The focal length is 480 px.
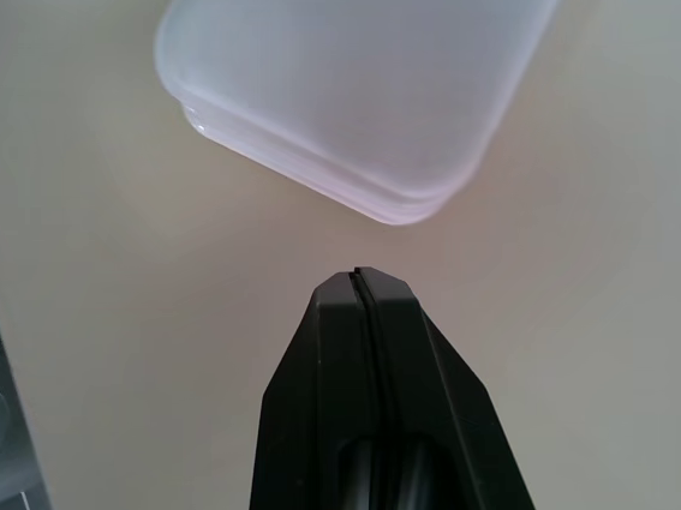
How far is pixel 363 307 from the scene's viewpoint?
0.075 meters

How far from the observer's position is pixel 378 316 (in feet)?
0.231

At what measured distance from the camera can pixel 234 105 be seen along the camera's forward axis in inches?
4.66

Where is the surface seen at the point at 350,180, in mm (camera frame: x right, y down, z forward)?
(2, -19, 121)

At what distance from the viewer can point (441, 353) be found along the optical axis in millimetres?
68

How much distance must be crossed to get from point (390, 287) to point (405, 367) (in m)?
0.019

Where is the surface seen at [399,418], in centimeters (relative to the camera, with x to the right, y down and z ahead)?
(0.7, 2.0, 5.8)

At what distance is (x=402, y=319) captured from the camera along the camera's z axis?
0.230 feet

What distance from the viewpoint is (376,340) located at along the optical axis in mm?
68

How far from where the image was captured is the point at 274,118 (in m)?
0.118

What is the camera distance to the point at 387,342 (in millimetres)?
66

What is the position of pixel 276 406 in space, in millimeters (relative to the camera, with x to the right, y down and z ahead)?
(-9, 20, 64)

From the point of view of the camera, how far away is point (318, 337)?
6.9 centimetres
